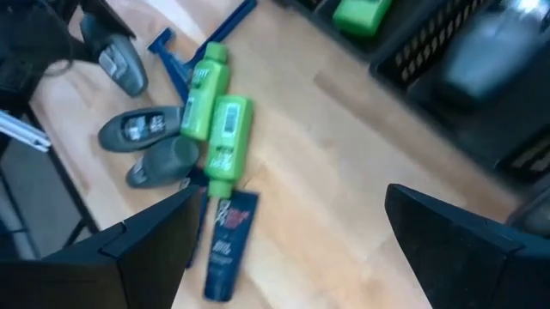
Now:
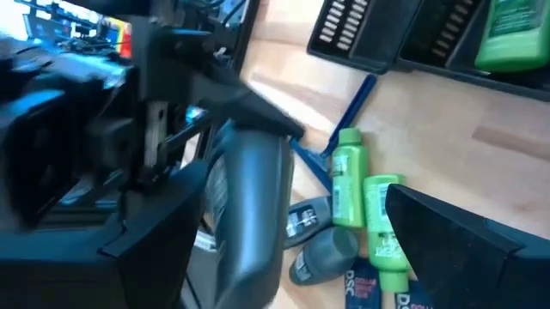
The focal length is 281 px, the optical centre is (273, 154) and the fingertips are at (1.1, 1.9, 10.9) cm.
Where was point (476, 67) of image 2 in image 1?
[332, 20]
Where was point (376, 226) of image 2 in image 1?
[217, 140]
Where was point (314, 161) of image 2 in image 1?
[175, 69]
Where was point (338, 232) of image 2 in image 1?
[181, 141]
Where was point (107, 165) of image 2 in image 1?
out of view
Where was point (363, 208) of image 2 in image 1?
[211, 122]
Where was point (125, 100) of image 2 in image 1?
out of view
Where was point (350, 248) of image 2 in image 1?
[189, 157]
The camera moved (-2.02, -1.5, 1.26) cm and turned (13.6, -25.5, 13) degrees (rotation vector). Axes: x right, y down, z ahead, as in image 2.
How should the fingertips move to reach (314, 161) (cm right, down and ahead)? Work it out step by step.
Match in image 1: (175, 69)
Lens distortion: small, but the parallax is too slight for a reliable depth
Depth ≈ 34.3 cm
Right of the camera = (x − centre x) × depth / focal length = (314 − 273) × 34.3 / 281 = 5.0 cm
Down from the camera = (y − centre y) × depth / focal length = (161 − 154) × 34.3 / 281 = 0.9 cm
Offset = (right, down, depth) − fingertips = (5.0, 0.9, 34.3) − (1.1, 1.9, 10.9) = (3.9, -1.0, 23.4) cm
Is that point where the fingertips would close? no
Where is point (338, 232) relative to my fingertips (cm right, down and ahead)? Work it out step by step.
Match in image 1: (181, 141)
Lens distortion: small
Corrected for the turn = (181, 141) rotated by (-13.6, 25.5, -13) degrees = (315, 215)
Shift in x = 315 − 338 = -23 px
Pixels from centre = 315 − 273 = 42 px
Depth = (focal length × move right − pixels from centre × move ahead) / shift = (281 × (-2.02) − 42 × 1.26) / (-23) = (-567.62 − 52.92) / (-23) = -620.54 / (-23) = 27.0 cm
Right of the camera = (x − centre x) × depth / focal length = (338 − 273) × 27.0 / 281 = 6.2 cm
Down from the camera = (y − centre y) × depth / focal length = (232 − 154) × 27.0 / 281 = 7.5 cm
Offset = (right, down, depth) − fingertips = (6.2, 7.5, 27.0) − (1.1, 1.9, 10.9) = (5.1, 5.6, 16.1) cm
Is that point where the fingertips would close? no
